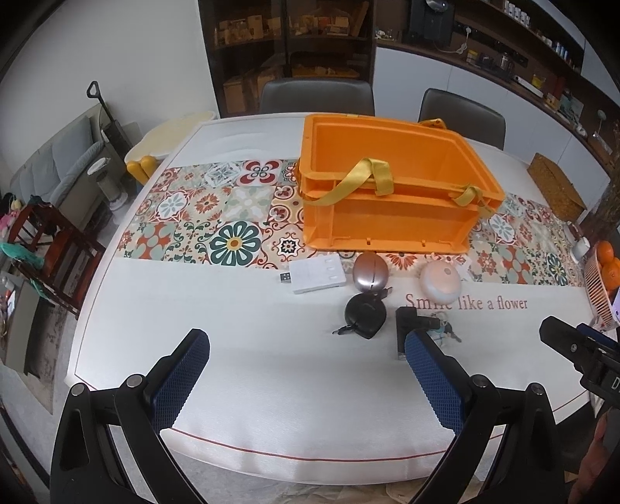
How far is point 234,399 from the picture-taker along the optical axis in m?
0.26

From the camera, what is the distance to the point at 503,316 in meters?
0.30

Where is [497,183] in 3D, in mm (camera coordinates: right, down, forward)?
(286, -122, 259)

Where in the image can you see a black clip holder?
(407,326)

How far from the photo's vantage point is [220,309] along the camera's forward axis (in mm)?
326

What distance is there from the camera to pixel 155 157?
1.07 meters

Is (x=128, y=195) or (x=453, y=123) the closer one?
(x=453, y=123)

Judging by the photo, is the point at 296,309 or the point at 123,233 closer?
the point at 296,309

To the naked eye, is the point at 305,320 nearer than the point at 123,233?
Yes

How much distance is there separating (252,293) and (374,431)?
0.25 metres

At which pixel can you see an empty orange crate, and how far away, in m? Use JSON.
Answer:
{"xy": [391, 190], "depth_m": 0.252}

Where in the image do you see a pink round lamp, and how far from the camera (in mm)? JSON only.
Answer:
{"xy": [441, 283], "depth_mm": 303}

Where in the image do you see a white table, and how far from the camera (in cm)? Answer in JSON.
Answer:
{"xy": [271, 388], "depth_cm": 26.7}

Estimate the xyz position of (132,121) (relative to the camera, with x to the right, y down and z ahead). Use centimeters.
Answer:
(-147.6, -120.4, 132.6)

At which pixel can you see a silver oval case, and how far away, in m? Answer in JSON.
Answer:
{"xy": [370, 271], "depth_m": 0.320}

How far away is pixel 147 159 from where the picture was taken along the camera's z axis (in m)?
1.05

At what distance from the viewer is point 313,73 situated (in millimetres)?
1012

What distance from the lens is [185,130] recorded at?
1.21 metres

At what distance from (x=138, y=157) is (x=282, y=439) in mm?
1583

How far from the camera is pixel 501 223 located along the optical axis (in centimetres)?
40.8

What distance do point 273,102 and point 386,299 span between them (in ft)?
2.35

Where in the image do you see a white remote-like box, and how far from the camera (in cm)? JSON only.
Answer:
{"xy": [318, 273], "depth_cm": 33.6}

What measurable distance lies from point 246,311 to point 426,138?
42.5 cm
